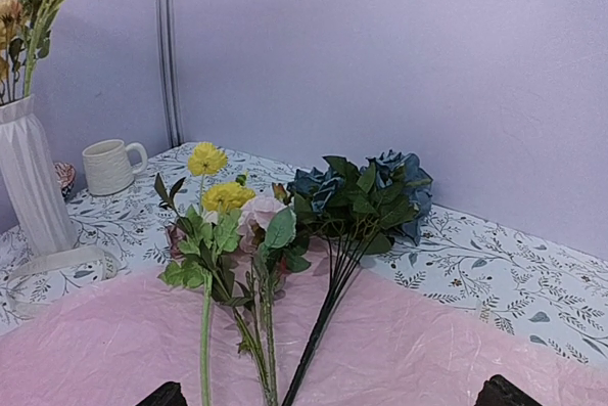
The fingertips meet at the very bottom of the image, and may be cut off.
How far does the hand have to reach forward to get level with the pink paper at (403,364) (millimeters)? It's 157 millimeters.
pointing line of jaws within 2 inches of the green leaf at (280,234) no
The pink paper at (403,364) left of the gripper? no
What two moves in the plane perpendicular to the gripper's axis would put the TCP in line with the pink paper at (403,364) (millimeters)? It's 69 millimeters right and 160 millimeters down in the gripper's frame.
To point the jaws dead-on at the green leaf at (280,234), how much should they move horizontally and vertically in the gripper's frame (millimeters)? Aligning the claw with the green leaf at (280,234) in gripper coordinates takes 55 millimeters left and 93 millimeters down.
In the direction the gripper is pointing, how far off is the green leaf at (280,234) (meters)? About 0.296 meters along the axis.
